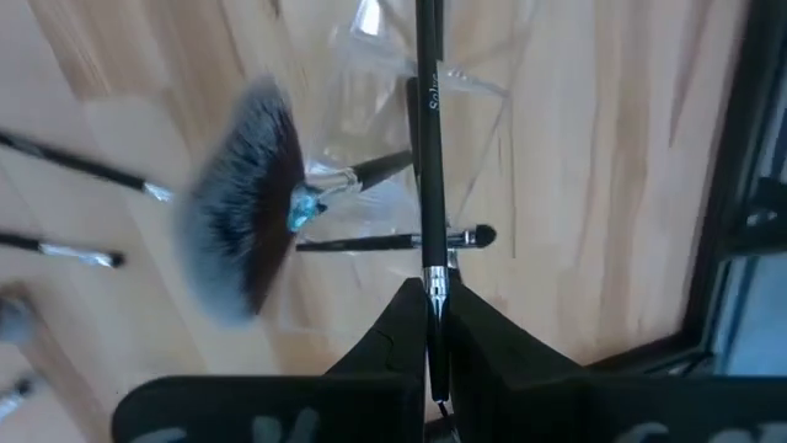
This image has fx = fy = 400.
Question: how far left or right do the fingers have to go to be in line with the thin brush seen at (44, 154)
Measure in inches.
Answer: Around 7.2 in left.

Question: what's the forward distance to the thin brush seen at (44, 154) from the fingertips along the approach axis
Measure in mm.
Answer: The thin brush seen at (44, 154) is 98 mm ahead.

